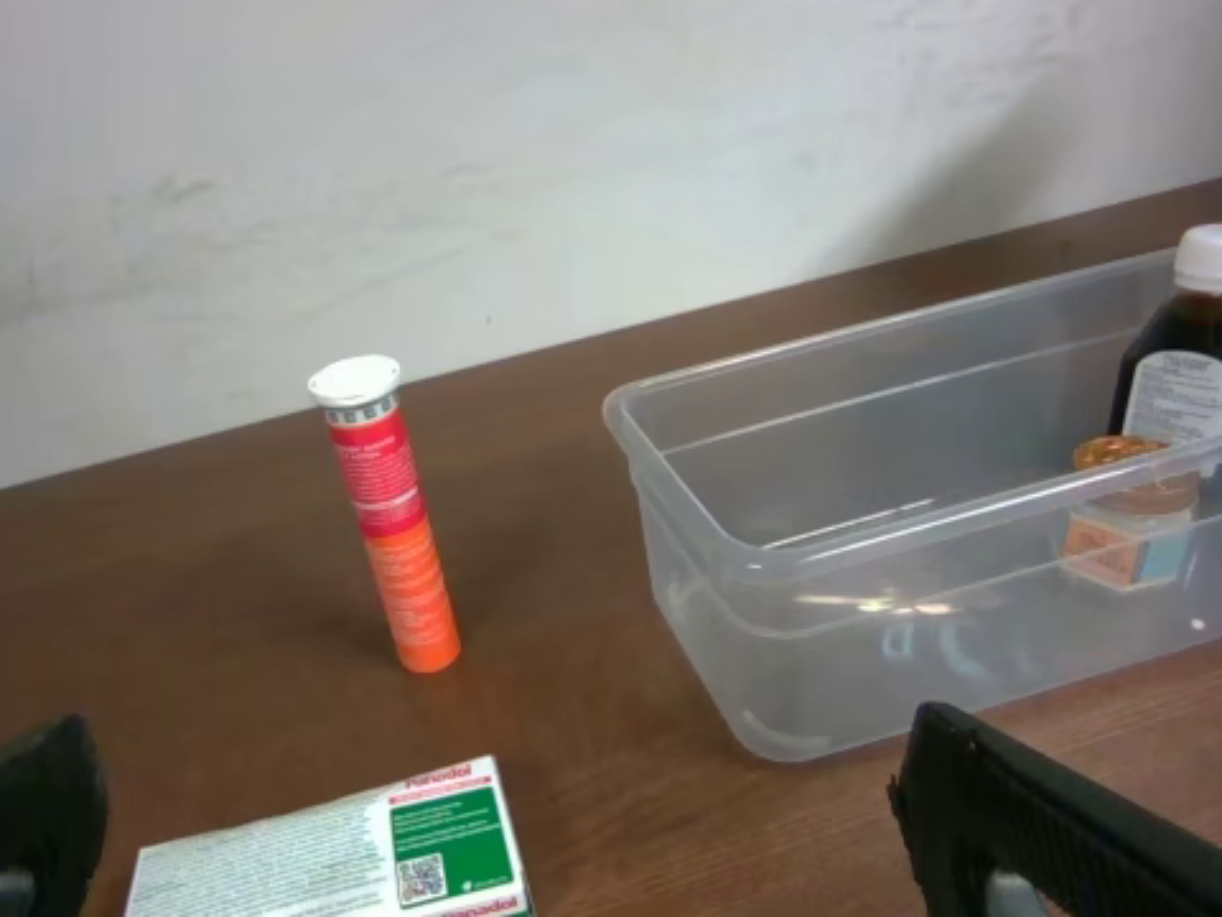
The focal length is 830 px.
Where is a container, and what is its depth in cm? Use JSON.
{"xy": [859, 487], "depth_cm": 38.6}
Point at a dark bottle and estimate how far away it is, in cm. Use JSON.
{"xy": [1200, 373], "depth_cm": 34.5}
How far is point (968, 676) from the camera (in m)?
0.280
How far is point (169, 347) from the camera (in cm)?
59.3
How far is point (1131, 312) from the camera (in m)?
0.380
